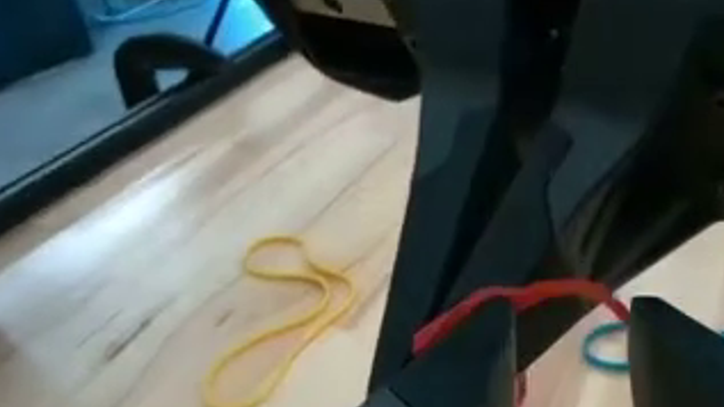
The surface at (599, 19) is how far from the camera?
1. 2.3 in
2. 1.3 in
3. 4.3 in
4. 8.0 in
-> 3. 4.3 in
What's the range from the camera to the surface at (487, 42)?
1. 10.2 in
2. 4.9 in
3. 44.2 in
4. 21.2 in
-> 2. 4.9 in
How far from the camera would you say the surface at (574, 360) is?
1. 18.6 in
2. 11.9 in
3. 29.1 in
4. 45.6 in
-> 2. 11.9 in
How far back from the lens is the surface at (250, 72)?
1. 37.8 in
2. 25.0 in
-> 2. 25.0 in
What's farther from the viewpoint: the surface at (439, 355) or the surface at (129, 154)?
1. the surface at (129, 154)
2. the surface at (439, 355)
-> 1. the surface at (129, 154)
